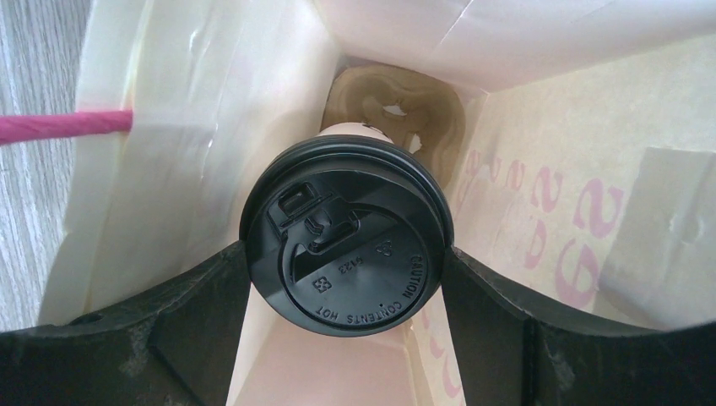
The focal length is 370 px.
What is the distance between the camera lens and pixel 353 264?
0.456ft

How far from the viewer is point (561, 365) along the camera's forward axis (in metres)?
0.063

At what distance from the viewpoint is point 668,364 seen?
0.151ft

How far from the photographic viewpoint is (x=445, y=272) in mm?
138

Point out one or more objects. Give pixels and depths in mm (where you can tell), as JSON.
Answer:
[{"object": "carrier", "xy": [397, 94]}, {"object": "coffee", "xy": [346, 238], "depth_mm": 136}, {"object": "bag", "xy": [194, 94]}]

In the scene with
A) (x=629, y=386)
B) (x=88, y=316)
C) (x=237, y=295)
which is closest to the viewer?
(x=629, y=386)

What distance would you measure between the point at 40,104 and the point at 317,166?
0.612 ft

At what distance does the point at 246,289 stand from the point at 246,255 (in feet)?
0.043

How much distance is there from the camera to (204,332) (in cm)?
10.0

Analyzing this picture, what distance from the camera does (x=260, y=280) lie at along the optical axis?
142 mm

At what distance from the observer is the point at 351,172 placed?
0.417 feet

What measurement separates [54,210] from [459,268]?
0.245 meters

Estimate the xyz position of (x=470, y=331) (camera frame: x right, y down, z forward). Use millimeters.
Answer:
(35, 38, 110)

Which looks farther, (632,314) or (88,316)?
(632,314)

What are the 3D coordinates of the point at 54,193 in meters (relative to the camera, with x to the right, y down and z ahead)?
(-0.184, -0.009, 0.222)

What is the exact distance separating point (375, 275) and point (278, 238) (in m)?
0.039

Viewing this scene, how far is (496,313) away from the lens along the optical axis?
9.1 cm

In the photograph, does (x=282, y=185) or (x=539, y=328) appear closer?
(x=539, y=328)
